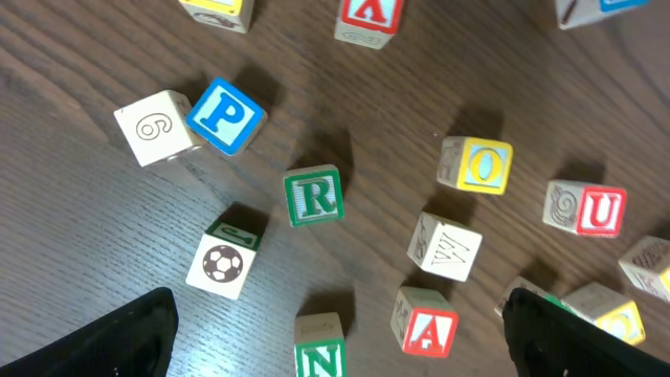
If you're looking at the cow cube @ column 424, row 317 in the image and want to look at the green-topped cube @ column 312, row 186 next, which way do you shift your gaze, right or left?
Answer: left
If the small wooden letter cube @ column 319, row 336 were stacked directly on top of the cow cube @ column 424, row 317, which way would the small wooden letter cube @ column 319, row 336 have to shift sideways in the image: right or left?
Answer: right
